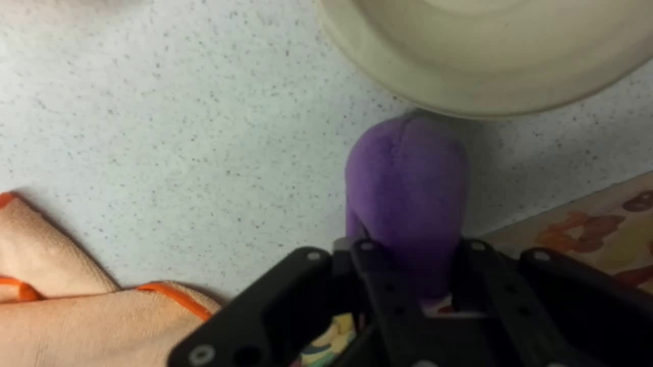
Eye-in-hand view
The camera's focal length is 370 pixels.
The purple plush toy seen at x=408, y=173 is less than 0.2 m from camera, true?
yes
How far off is the point at x=542, y=186 from whoever took this picture (metres)?
about 0.199 m
Between the purple plush toy seen at x=408, y=173 and the point at x=17, y=74, how far is it (metres)?
about 0.188 m
Find the depth of the point at x=17, y=74. Answer in metres.
about 0.177 m
